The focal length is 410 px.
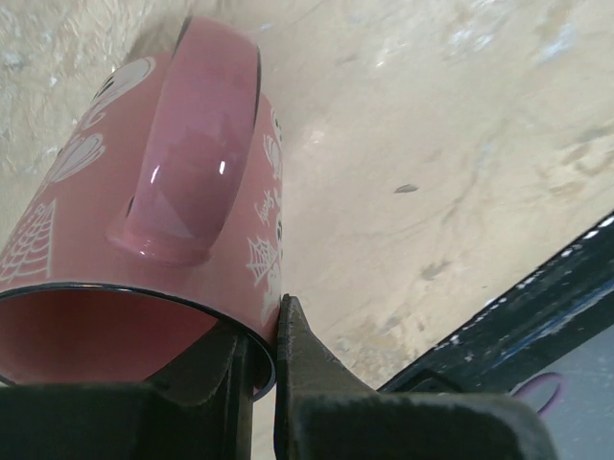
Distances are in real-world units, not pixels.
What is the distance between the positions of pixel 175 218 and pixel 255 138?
0.06 m

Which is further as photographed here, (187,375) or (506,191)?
(506,191)

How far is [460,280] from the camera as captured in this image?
32.1 cm

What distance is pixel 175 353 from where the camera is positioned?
5.87 inches

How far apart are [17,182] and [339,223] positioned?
192 millimetres

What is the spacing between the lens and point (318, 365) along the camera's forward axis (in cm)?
8.2

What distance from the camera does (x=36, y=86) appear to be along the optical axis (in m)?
0.20

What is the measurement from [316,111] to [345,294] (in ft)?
0.47

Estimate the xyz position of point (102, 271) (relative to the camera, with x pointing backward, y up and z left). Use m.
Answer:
(-0.081, -0.008, 0.041)

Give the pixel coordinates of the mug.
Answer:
(135,192)

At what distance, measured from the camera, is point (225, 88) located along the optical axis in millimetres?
82

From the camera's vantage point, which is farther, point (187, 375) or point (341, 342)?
point (341, 342)

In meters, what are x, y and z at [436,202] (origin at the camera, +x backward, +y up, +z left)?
(-0.276, 0.018, -0.086)

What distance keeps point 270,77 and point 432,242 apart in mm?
161

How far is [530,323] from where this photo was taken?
35.6 cm

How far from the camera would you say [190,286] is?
88 millimetres

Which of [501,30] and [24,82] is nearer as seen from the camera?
[24,82]

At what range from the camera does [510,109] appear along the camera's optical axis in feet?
0.81
